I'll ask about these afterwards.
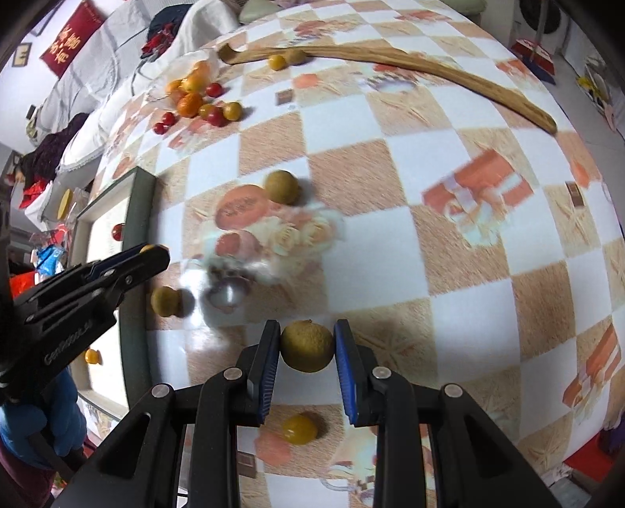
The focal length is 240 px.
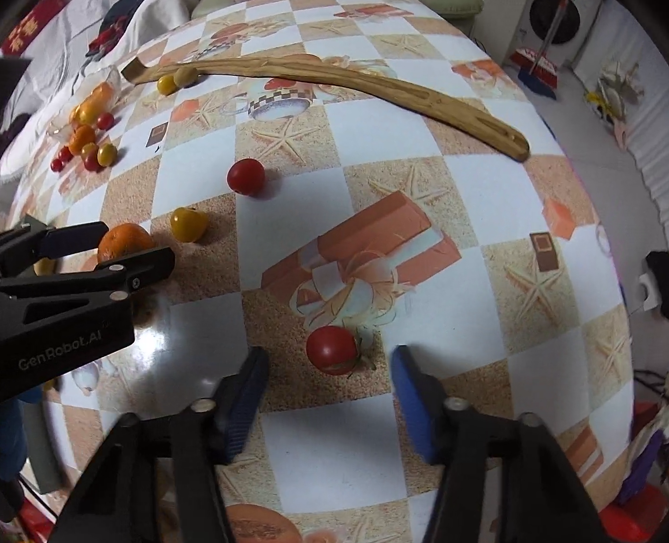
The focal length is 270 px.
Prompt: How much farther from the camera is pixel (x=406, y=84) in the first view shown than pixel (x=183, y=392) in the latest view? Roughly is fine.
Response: 0.06 meters

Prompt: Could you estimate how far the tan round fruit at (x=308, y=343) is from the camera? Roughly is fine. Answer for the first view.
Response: 0.10 meters

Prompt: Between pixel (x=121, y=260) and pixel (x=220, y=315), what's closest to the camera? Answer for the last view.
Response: Pixel (x=121, y=260)

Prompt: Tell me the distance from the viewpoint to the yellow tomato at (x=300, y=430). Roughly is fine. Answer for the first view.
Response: 0.13 meters

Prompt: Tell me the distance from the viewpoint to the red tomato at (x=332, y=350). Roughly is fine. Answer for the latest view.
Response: 0.11 meters

